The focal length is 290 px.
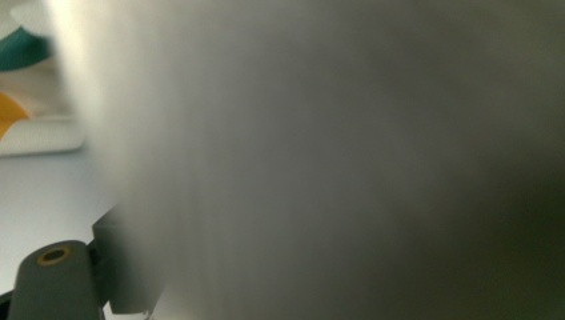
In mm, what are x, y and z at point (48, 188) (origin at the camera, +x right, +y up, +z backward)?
(-117, -14, -145)

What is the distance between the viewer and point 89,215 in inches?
4.83

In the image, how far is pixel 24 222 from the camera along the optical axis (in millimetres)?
133

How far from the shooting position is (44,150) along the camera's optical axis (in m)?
0.155

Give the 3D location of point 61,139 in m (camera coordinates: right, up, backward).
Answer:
(-0.120, 0.012, -0.157)

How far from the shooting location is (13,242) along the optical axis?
0.385ft

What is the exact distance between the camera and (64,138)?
15.7 cm

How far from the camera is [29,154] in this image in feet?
0.509

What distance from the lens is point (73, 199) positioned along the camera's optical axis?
14.2 centimetres

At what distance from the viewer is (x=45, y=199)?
14.1 centimetres
